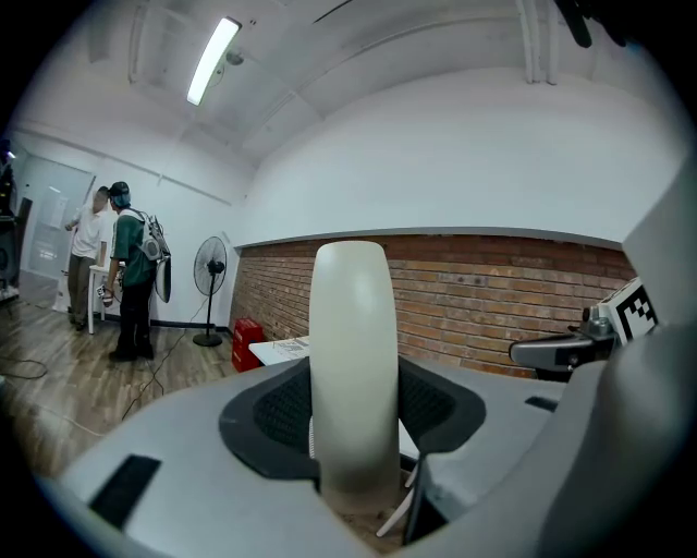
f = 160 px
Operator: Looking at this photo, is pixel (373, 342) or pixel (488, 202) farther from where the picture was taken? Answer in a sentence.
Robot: As for pixel (373, 342) and pixel (488, 202), the farther away is pixel (488, 202).
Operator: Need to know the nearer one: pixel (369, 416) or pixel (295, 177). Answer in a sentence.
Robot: When pixel (369, 416) and pixel (295, 177) are compared by distance to the camera, the closer is pixel (369, 416).
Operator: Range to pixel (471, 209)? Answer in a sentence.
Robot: From where the picture was taken, pixel (471, 209) is about 64.3 centimeters away.
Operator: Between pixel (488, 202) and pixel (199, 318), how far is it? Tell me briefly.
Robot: distance from pixel (199, 318) to pixel (488, 202) is roughly 344.8 centimeters
